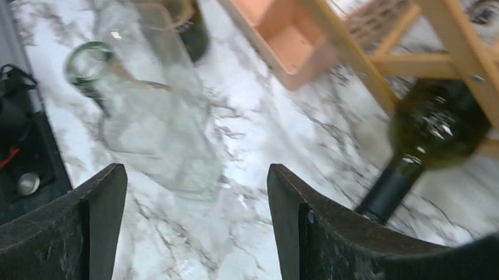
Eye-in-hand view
If someone blew on the wooden wine rack near (474, 62) from the side facing the middle of the photo, which way would it drift in the image, left or right? Format: JSON
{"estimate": "right"}
Swinging the camera to the right, is the wooden wine rack near (474, 62) lost from view later or earlier than the middle of the current shot? Format: JSON
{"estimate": "later"}
